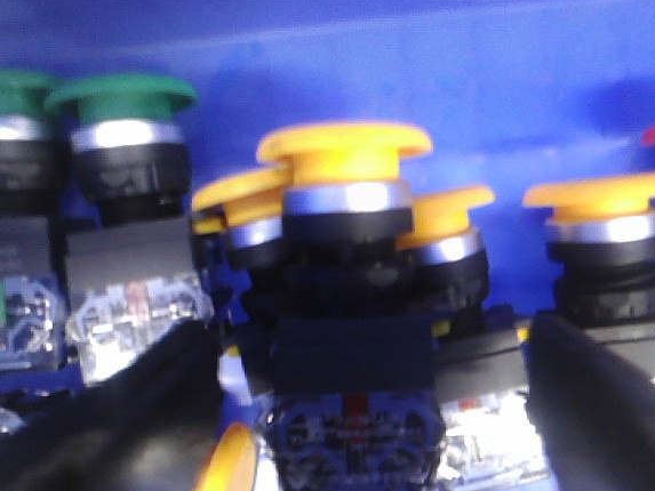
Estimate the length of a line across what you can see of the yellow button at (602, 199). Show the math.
True span ≈ 1.0 cm
Opposite edges: (600, 179), (604, 218)
Apparent span = sqrt((604 - 600)^2 + (218 - 179)^2) = 39 px
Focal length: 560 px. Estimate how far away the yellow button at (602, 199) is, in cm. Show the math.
Distance from the camera = focal length * true span / apparent span = 560 * 1.0 / 39 = 14.4 cm
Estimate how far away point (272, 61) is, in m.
0.175
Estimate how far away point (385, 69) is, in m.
0.175
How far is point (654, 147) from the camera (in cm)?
17.2
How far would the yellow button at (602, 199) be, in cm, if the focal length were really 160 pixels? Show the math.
Distance from the camera = focal length * true span / apparent span = 160 * 1.0 / 39 = 4.1 cm
